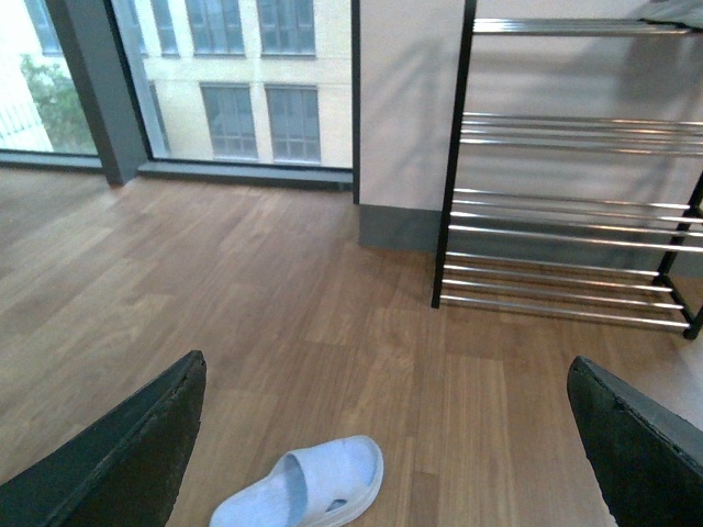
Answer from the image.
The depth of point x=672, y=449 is 2.8 inches.
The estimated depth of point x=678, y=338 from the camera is 32.9 inches.
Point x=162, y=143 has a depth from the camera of 70.8 inches.
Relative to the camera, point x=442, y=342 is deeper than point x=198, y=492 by 9.6 inches.
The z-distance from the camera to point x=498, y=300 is 37.7 inches.
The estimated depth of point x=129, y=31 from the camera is 61.7 inches.
